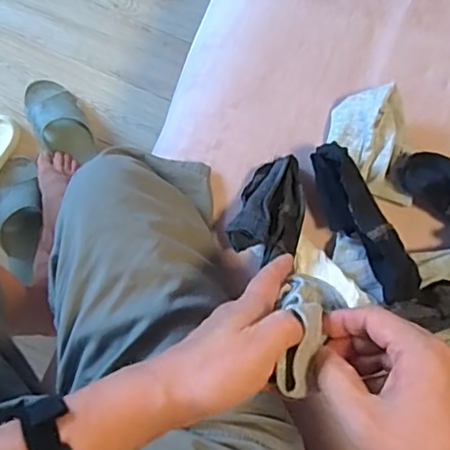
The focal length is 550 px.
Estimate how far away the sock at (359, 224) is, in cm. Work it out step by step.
Endpoints: (317, 147), (410, 301)
Actual size: about 17.4 cm
Apparent size = sqrt((410 - 317)^2 + (301 - 147)^2) = 180 px
Depth = focal length * actual size / apparent size = 550 * 17.4 / 180 = 53.2 cm
